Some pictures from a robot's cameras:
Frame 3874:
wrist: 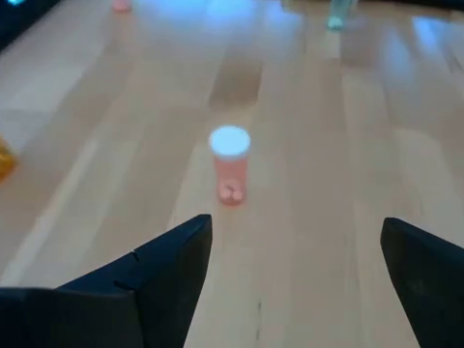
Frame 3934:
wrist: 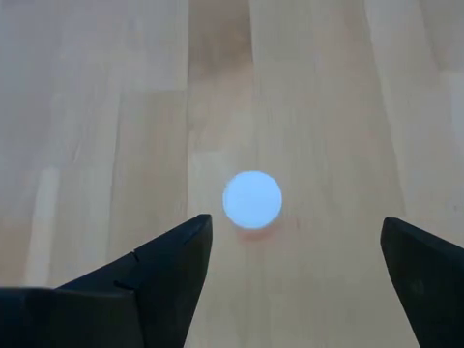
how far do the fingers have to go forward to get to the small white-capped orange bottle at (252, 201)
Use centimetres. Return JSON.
{"answer_cm": 2.8}
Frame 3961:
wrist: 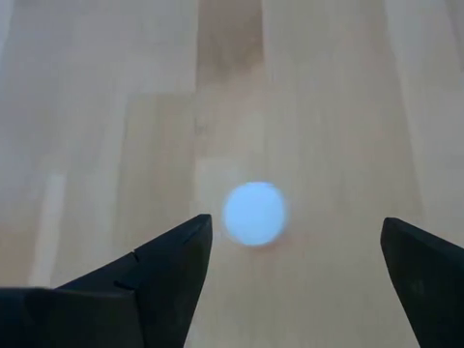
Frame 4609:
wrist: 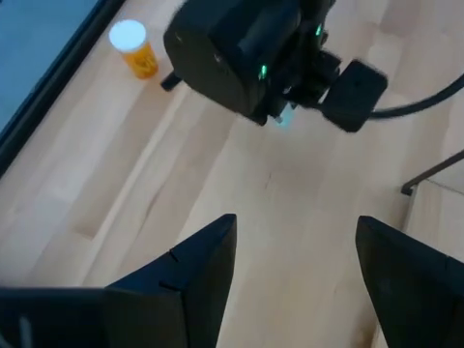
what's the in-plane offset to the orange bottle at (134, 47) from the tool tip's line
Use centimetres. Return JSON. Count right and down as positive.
{"right_cm": -18.0, "down_cm": -7.4}
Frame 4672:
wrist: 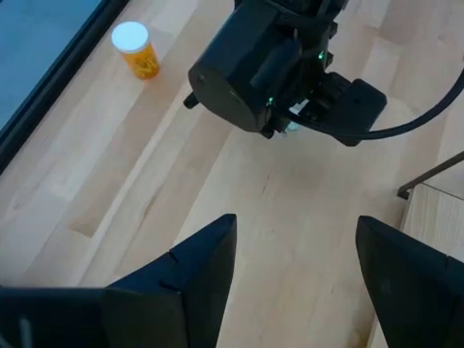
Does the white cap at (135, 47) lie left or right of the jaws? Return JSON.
{"answer": "left"}
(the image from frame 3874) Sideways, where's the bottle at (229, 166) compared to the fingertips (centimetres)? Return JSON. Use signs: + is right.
{"right_cm": -3.7}
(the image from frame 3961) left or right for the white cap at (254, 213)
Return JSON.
{"answer": "left"}
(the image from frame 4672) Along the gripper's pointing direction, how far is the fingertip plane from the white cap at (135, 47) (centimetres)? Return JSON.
{"answer_cm": 32.8}
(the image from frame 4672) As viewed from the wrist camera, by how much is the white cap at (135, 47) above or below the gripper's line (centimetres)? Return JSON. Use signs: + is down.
{"down_cm": -7.5}
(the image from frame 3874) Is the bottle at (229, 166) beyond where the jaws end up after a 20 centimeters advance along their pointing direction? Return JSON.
{"answer": false}
